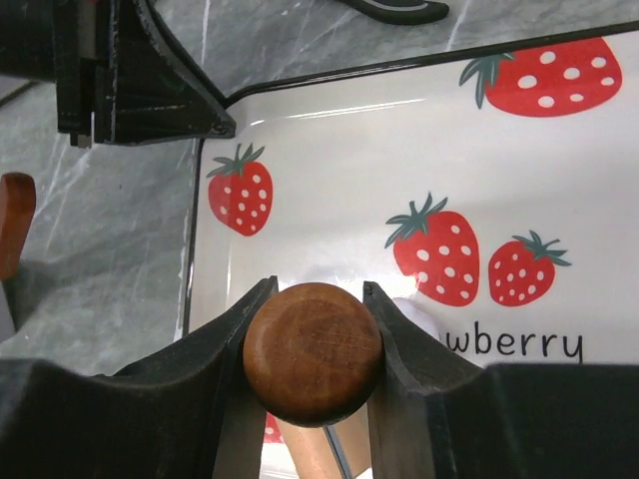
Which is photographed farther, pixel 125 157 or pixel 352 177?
pixel 125 157

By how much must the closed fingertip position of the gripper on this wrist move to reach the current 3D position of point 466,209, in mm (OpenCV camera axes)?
(82, -35, 90)

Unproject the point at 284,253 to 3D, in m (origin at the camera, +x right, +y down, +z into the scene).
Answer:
(-0.022, 0.009, 0.278)

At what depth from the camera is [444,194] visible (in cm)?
24.5

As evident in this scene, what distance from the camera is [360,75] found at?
279mm

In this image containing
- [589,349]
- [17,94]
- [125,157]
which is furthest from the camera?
[17,94]

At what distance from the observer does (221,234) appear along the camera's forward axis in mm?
296

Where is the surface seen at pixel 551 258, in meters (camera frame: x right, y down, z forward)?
(0.121, 0.010, 0.219)

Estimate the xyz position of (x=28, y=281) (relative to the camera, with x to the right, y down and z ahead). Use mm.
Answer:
(-242, 35, 368)

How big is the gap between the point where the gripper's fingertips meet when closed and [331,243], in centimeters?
11.9

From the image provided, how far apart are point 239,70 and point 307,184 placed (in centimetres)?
11.0

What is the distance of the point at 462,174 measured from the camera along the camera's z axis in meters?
0.24

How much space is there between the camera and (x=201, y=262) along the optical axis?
0.30m

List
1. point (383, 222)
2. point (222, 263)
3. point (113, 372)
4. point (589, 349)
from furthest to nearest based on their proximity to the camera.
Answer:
1. point (113, 372)
2. point (222, 263)
3. point (383, 222)
4. point (589, 349)

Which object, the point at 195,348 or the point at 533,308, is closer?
the point at 195,348

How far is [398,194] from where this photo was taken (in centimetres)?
25.6

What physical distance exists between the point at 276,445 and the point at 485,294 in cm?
15.1

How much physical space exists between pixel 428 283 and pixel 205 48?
0.811ft

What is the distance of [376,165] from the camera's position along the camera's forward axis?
264mm

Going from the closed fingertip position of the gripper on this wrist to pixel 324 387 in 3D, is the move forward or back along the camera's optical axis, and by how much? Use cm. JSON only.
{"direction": "back", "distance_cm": 6.3}

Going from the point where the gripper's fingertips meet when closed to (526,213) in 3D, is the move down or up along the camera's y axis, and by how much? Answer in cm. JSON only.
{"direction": "up", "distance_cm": 3.2}

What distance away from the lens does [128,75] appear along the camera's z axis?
0.23 metres

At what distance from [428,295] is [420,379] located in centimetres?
17.7

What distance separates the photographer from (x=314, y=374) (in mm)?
87

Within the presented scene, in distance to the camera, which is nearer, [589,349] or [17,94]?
[589,349]

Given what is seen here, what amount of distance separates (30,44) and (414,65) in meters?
0.20

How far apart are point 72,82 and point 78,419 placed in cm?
22.0
